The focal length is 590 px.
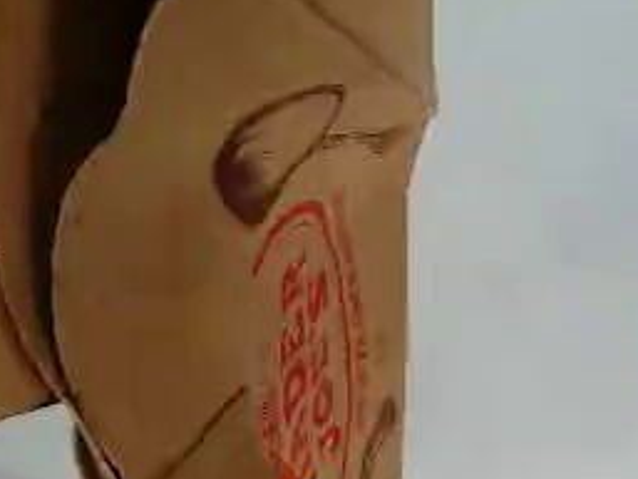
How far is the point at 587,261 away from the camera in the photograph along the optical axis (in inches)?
21.70

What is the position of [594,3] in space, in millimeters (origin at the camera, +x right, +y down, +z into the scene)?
(203, -170, 518)

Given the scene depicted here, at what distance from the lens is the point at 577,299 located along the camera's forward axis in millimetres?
556

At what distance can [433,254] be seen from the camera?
540 mm

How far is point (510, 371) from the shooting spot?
0.560 meters

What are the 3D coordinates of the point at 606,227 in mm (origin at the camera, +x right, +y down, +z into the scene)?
(241, -5, 548)

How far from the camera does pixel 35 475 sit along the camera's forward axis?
522mm

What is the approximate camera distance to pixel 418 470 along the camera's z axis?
1.863ft

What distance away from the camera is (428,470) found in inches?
22.32

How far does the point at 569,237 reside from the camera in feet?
1.793

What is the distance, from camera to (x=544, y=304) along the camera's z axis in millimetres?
553
